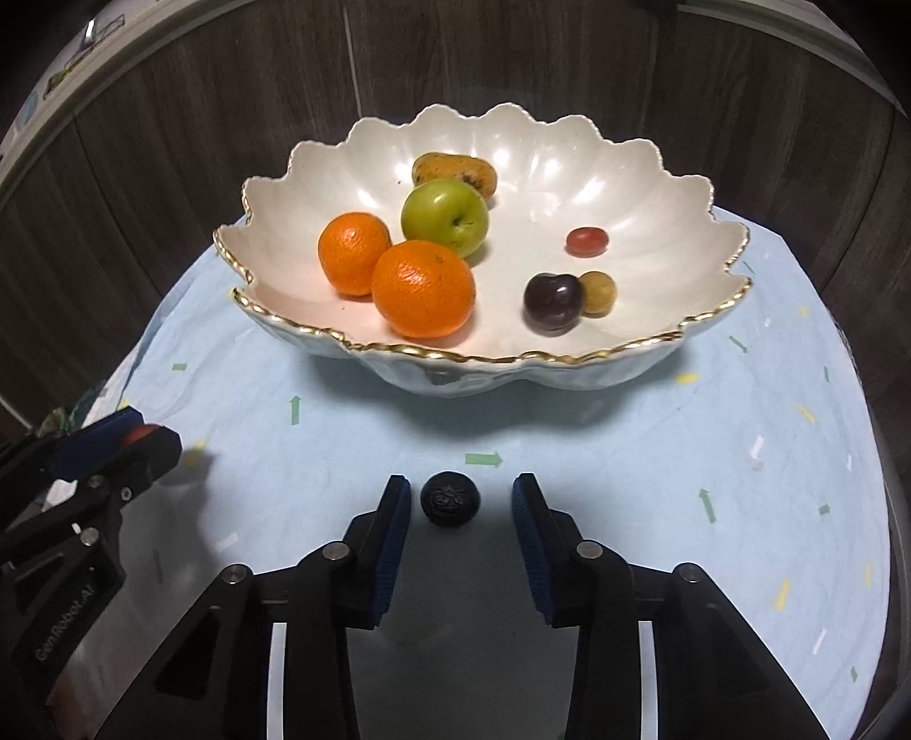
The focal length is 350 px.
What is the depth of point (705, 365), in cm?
15.7
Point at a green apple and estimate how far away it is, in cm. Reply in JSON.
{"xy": [446, 217], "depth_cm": 16.0}
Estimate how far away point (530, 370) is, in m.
0.095
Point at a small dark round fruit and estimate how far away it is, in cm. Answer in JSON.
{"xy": [450, 501], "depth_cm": 11.9}
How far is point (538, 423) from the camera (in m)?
0.145
